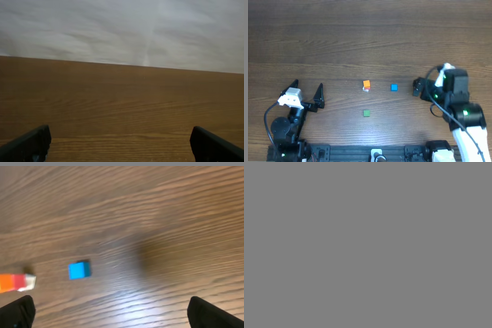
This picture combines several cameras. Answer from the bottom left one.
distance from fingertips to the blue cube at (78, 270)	0.173 m
